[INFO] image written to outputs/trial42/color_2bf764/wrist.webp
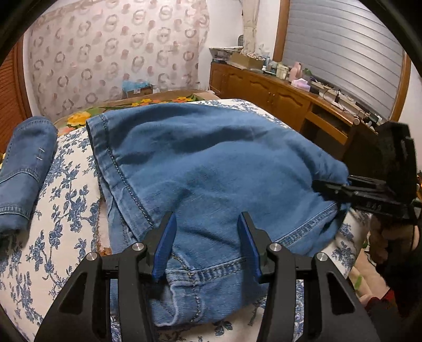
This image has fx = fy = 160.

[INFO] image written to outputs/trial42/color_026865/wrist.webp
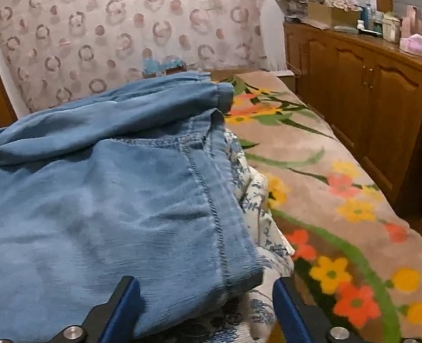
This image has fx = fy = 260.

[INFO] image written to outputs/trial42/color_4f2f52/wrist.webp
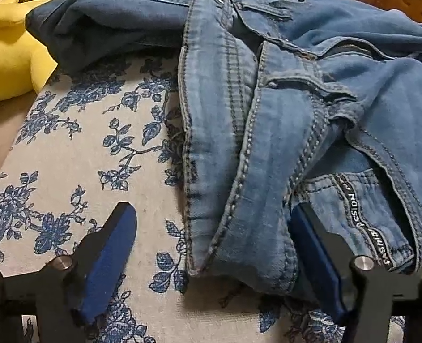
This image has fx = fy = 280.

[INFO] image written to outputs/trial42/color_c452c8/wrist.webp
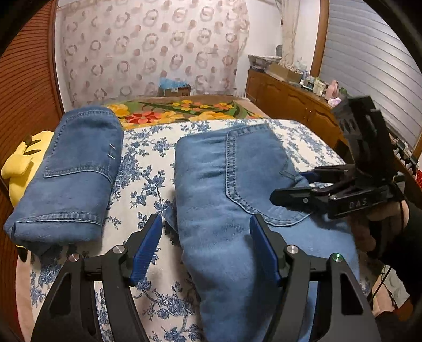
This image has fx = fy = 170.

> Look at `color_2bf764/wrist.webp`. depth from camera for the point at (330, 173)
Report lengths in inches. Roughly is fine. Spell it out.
Seven inches.
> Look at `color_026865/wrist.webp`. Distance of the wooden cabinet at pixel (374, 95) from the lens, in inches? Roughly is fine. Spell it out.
Forty-two inches.
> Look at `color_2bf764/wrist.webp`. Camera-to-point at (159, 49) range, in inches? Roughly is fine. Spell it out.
Fifty-five inches.
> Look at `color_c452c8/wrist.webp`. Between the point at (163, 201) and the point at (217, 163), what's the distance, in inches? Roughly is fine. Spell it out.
Four inches.
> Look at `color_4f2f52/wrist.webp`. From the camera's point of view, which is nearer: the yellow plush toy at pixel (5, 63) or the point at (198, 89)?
The point at (198, 89).
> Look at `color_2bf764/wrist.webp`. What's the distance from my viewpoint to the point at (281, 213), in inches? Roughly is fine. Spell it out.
Five inches.
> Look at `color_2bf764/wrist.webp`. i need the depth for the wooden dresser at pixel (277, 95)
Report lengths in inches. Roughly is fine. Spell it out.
Forty-seven inches.
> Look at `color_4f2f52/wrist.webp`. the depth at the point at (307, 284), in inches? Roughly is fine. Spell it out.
Four inches.
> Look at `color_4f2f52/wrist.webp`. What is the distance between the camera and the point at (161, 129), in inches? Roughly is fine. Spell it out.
Six inches.
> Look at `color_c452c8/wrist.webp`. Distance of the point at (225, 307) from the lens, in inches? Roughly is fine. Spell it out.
Three inches.
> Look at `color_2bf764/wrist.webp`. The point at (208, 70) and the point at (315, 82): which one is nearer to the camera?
The point at (315, 82).
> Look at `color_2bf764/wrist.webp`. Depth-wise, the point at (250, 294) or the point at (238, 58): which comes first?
The point at (250, 294).
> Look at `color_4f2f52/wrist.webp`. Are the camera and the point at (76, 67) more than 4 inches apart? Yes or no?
Yes.
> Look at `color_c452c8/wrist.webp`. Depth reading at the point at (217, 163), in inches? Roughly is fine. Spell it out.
Six inches.
